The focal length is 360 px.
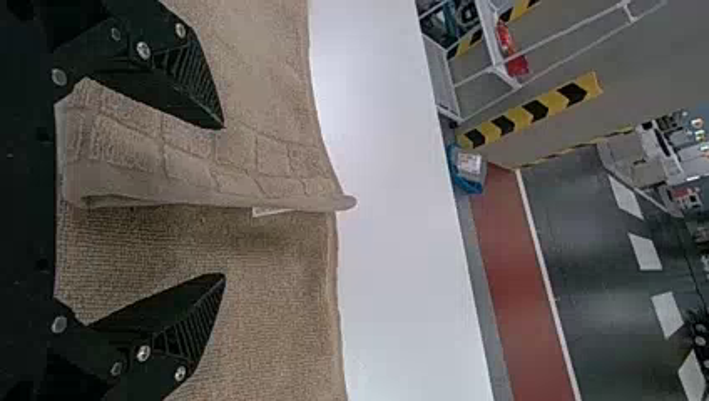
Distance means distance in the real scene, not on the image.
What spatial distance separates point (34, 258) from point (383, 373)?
0.828 feet

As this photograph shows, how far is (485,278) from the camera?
6.786 ft

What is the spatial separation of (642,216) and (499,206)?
20.789 ft

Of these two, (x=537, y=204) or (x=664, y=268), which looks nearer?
(x=537, y=204)

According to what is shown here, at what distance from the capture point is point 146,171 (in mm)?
194

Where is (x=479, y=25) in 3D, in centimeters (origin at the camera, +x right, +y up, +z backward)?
(76.2, 110.9, -231.0)

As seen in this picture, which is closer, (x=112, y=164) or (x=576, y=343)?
(x=112, y=164)

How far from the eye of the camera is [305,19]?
33.4 centimetres

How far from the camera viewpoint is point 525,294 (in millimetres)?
2378

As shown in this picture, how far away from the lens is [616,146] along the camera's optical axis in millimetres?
5789

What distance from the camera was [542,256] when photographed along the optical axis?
278.8cm

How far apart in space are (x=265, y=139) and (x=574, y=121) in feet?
7.619

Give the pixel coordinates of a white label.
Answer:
(273,211)

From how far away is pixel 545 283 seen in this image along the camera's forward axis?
8.728 ft

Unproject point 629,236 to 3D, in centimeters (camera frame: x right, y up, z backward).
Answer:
(405.5, -56.5, -541.0)

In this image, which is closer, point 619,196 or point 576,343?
point 576,343

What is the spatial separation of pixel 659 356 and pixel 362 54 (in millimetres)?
5880

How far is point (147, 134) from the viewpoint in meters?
0.203
